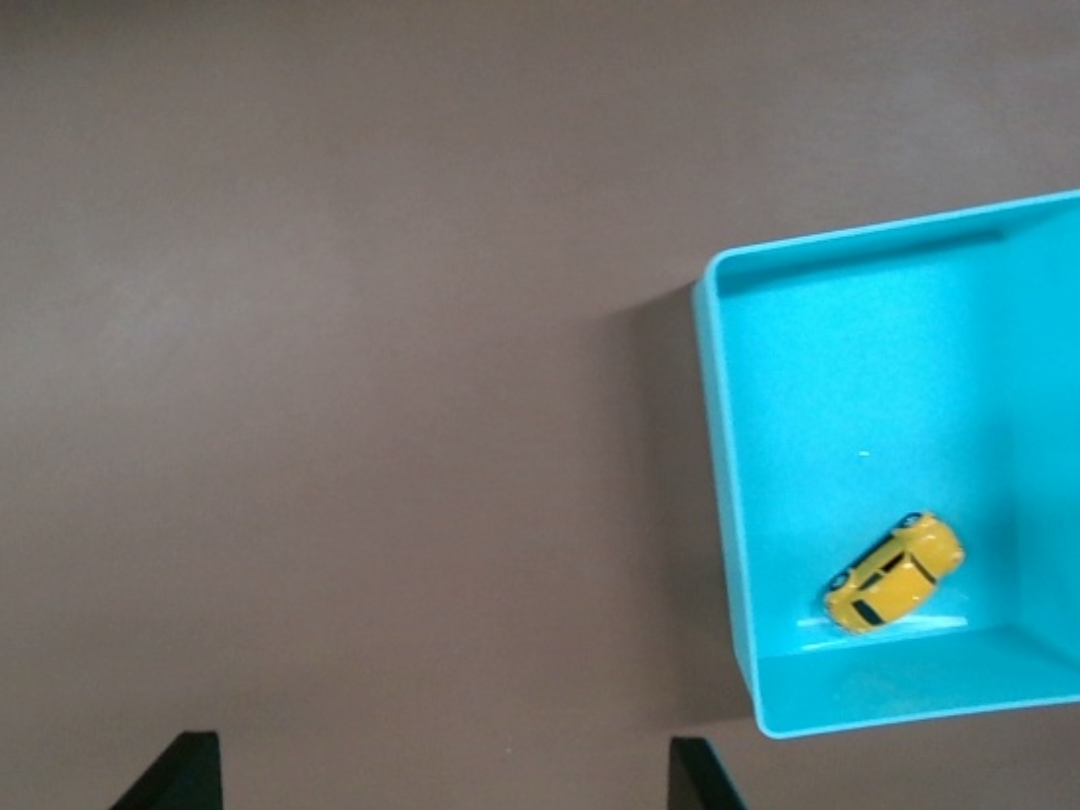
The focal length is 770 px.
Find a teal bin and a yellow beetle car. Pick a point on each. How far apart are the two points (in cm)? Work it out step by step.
Teal bin: pixel (925, 363), depth ≈ 55.5 cm
Yellow beetle car: pixel (895, 576), depth ≈ 54.9 cm
Offset across the image ≈ 15.7 cm
Depth offset = 55.5 − 54.9 = 0.6 cm
Distance = √(offset across the image² + depth offset²) = √(15.7² + 0.6²) = 15.7 cm
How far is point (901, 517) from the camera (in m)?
0.58
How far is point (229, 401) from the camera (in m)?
0.58
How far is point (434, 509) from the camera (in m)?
0.59
